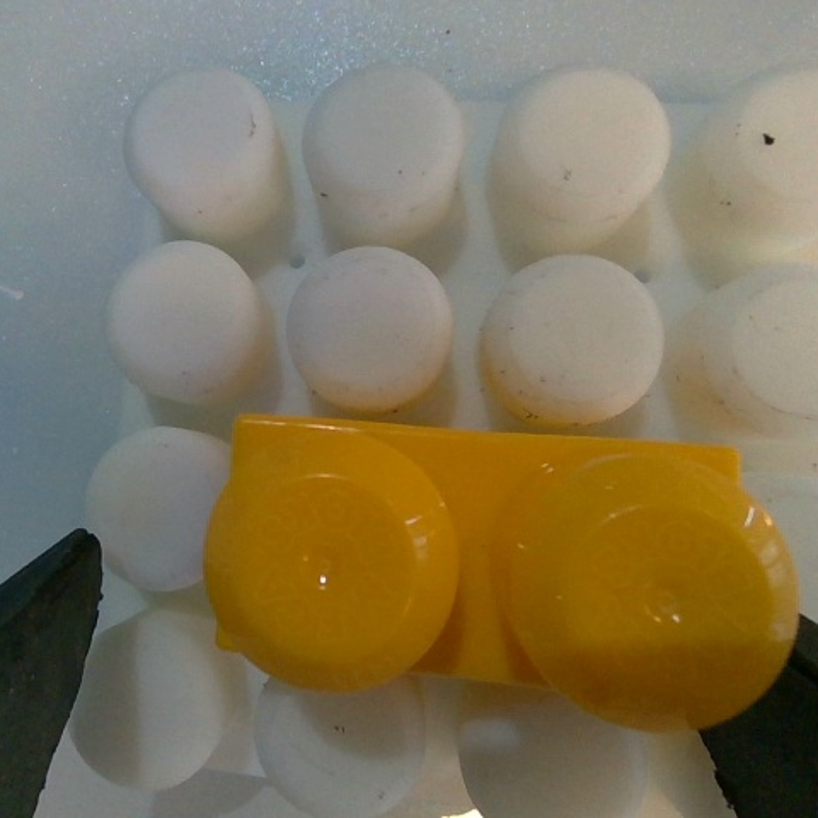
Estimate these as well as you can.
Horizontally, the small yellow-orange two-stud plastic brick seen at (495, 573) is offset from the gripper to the right.
